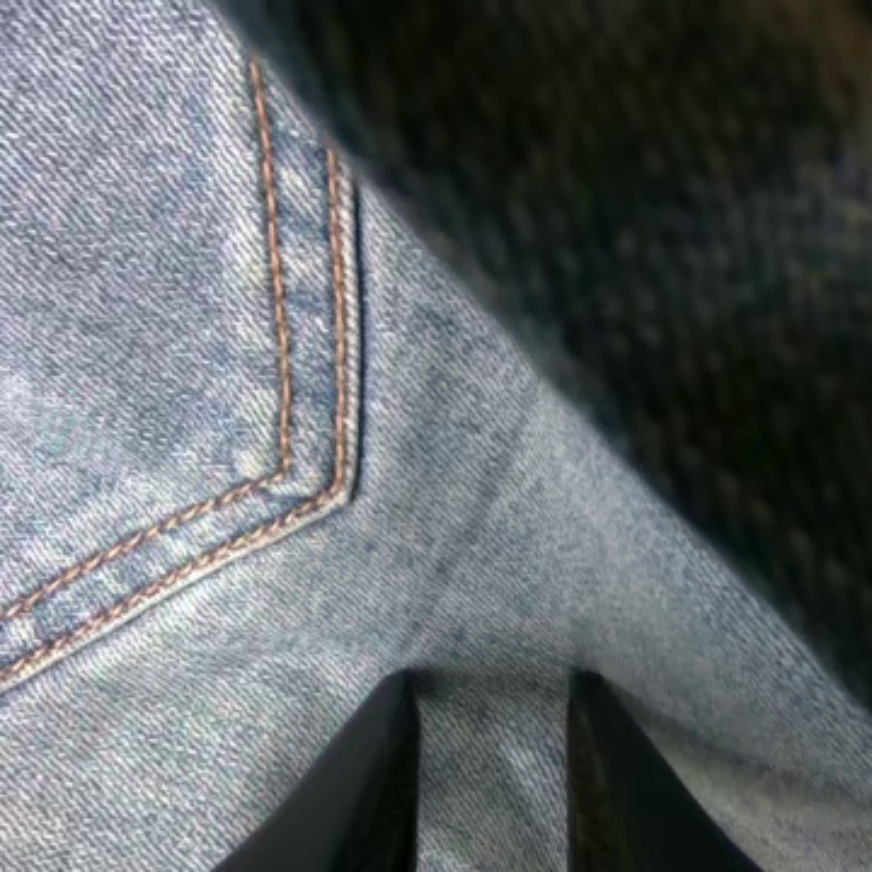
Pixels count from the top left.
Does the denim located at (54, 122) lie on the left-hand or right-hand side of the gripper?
left
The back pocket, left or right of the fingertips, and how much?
left by 5.5 centimetres
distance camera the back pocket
about 9.5 centimetres
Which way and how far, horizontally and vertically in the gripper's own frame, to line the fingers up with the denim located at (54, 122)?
left by 5.1 centimetres, up by 6.5 centimetres
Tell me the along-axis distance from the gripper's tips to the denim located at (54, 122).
about 2.7 centimetres
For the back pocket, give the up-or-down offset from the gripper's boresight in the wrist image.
up by 4.5 centimetres
